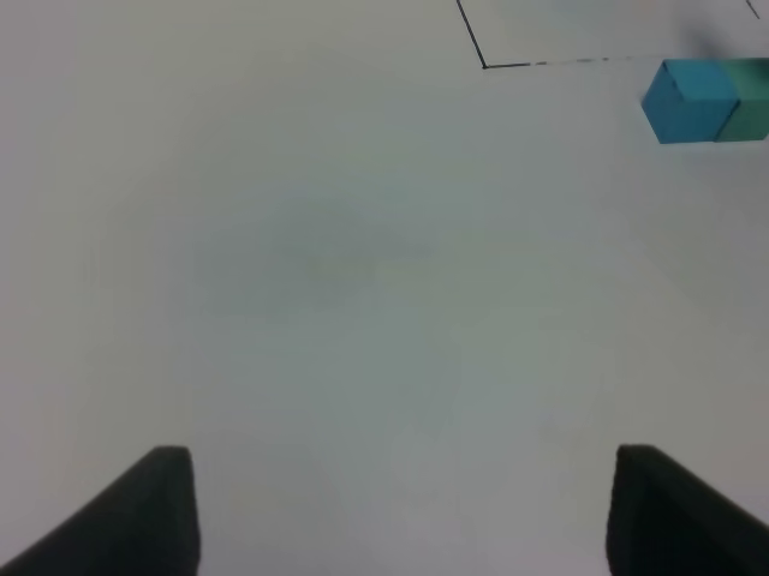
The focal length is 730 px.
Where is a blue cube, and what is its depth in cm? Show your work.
Location: (689, 102)
Edge pixels: (643, 102), (738, 102)
Apparent size = 738 − 643 = 95 px
Actual size ≈ 6.2 cm
Depth = focal length × actual size ÷ apparent size = 730 × 6.2 ÷ 95 = 47.6 cm
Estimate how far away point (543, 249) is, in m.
0.419
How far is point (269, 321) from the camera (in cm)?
37.5
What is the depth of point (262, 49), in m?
0.508
